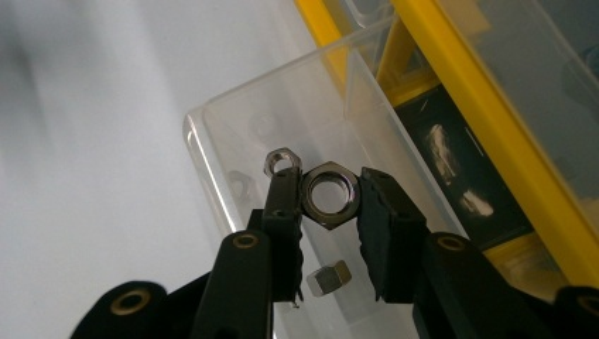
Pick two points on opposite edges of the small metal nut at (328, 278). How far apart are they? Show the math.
Real size ~ 1.3 cm
Edges: (323, 267), (334, 290)
Apparent size = sqrt((334 - 323)**2 + (290 - 267)**2) = 25 px
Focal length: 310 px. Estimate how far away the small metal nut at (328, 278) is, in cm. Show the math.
Depth = focal length * real size / apparent size = 310 * 1.3 / 25 = 16.1 cm
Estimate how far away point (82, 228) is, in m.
0.226
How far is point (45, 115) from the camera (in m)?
0.252
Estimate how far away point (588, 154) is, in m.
0.090
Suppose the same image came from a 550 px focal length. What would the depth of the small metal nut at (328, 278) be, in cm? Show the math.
Depth = focal length * real size / apparent size = 550 * 1.3 / 25 = 28.6 cm
